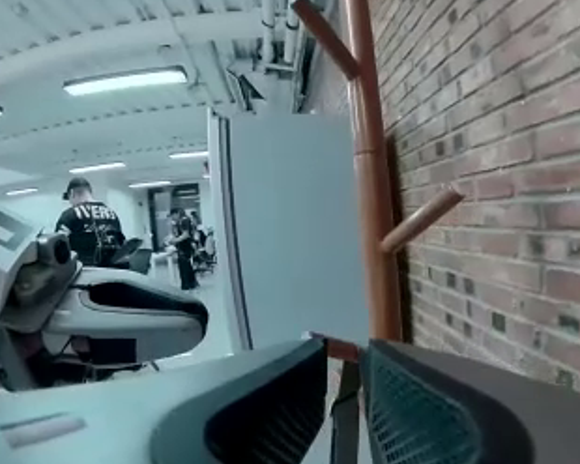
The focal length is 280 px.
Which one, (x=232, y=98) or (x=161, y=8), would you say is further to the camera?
(x=232, y=98)

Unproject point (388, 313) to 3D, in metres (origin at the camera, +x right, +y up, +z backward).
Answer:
(0.089, -0.078, -0.248)

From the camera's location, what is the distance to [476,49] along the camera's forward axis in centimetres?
42.6

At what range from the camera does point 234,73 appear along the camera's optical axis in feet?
8.402

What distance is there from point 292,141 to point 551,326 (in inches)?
30.84

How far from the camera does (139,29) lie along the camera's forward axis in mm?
2003

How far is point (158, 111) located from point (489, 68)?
4.439m

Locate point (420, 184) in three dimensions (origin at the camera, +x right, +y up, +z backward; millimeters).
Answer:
(380, 140, -762)

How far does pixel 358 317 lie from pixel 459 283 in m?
0.350

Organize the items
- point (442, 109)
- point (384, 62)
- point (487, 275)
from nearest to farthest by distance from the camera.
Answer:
point (487, 275)
point (442, 109)
point (384, 62)

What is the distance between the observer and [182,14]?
200.8cm

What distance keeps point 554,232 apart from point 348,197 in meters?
0.581

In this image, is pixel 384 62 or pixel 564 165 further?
pixel 384 62

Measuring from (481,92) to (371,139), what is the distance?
41.3cm

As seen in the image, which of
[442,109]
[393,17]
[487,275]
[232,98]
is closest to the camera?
[487,275]

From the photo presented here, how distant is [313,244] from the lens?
842 mm

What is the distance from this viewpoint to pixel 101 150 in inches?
193.29

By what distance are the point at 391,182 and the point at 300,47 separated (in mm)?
1660

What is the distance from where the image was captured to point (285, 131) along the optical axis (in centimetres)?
82.2

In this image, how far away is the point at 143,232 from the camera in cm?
508.6

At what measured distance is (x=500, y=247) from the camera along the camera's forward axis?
0.460 m

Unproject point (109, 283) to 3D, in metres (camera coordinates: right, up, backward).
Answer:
(-0.147, -0.042, -0.219)

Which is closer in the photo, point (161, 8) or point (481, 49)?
point (481, 49)
